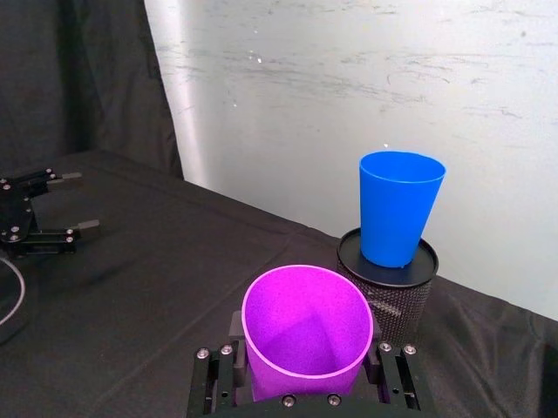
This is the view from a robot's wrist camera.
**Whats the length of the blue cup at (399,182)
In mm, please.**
96 mm

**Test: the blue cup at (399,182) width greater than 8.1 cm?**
no

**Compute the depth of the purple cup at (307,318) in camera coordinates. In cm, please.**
16.5 cm

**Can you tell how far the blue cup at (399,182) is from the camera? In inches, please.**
9.3 in

